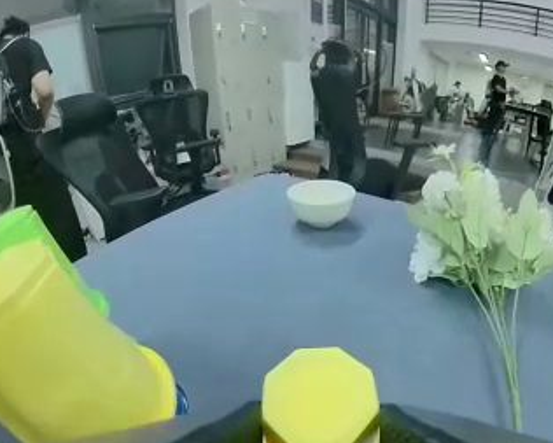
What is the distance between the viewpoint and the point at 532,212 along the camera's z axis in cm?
19.2

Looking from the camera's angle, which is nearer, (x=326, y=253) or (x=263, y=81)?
(x=326, y=253)

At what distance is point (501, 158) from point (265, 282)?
401.1 cm

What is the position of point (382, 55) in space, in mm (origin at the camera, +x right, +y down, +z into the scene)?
(1747, -3055, 4274)

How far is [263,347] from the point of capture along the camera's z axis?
211mm

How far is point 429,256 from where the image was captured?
25.4cm

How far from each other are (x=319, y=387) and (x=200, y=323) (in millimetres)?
185

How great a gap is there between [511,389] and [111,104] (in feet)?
5.358

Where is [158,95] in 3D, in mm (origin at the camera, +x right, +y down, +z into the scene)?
(-868, -934, 1886)

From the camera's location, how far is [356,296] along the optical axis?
9.93 inches

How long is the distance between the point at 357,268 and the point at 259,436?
23.8 cm

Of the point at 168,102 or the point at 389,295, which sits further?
the point at 168,102

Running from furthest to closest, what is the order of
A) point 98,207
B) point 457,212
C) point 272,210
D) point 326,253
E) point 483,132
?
point 483,132 → point 98,207 → point 272,210 → point 326,253 → point 457,212

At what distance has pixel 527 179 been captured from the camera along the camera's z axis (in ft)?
7.197

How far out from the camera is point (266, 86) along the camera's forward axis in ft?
9.956

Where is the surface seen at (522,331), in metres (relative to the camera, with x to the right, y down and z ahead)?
(0.236, 0.097, 0.172)

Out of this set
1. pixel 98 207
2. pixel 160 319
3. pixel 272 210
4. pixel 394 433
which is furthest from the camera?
pixel 98 207

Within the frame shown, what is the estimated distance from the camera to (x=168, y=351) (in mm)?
219

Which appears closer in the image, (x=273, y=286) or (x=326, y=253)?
(x=273, y=286)

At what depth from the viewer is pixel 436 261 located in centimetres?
24.7

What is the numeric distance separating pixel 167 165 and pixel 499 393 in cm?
241.0

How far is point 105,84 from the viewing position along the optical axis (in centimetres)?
250.3

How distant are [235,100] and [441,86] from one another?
3.583 meters
